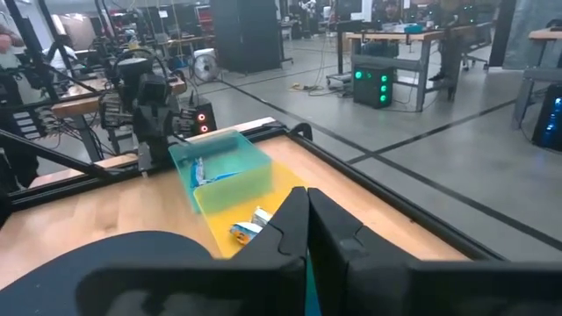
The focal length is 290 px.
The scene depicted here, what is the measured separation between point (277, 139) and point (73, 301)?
2.040 feet

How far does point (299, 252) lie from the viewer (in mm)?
61

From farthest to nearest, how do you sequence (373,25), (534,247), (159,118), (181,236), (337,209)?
(373,25) → (534,247) → (159,118) → (181,236) → (337,209)

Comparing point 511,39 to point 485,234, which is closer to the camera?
point 485,234

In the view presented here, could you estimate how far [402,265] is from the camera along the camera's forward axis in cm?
3.6

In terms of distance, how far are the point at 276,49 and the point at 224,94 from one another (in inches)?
69.66

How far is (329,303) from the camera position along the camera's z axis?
76 millimetres

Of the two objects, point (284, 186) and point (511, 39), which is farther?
point (511, 39)

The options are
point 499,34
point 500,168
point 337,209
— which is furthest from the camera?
point 499,34

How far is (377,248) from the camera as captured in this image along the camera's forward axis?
61mm

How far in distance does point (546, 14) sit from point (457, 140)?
113.59 inches

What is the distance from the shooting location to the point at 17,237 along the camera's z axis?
1.882 feet

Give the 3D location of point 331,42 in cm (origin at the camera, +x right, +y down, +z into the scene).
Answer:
(113.5, -247.1, 608.4)

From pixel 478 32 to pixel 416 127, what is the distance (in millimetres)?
2332

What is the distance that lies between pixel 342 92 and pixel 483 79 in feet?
7.01

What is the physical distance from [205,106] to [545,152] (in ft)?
9.80

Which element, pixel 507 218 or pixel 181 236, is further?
pixel 507 218

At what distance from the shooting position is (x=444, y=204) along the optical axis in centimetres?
181.3

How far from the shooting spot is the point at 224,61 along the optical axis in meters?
6.12

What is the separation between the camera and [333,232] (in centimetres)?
6.9

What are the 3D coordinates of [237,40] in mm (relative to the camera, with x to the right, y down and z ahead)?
(-844, -2390, 5799)

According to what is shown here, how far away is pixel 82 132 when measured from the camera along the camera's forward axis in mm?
1844

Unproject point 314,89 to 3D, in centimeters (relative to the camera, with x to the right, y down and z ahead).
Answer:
(61.1, -115.9, 481.1)
